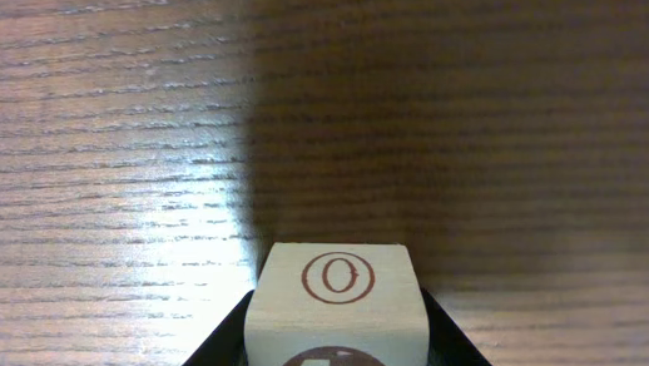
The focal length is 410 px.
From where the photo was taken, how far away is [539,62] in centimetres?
7.7

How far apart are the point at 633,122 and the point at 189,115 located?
0.297 feet

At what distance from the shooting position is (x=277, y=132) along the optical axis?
0.278 feet

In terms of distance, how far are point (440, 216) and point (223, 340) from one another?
5.1 centimetres

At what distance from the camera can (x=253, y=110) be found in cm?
8.3

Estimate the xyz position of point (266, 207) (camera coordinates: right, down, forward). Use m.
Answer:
(-0.013, 0.005, 0.091)

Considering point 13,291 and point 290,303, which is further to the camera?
point 13,291

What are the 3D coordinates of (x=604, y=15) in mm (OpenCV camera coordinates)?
(52, -31, 74)

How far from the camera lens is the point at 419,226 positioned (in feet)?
0.30

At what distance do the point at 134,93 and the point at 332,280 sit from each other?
0.180 ft

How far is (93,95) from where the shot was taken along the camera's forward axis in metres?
0.08

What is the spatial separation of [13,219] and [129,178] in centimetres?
3.1

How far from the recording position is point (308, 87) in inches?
3.19

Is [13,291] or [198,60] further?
[13,291]

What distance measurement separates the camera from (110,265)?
0.321 ft

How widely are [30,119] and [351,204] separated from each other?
0.232 ft

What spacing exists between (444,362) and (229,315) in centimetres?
4.0

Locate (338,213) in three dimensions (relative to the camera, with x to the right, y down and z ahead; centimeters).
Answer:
(0.3, 0.7, 9.0)

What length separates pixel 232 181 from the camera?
89 mm

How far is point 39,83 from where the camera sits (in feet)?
0.27
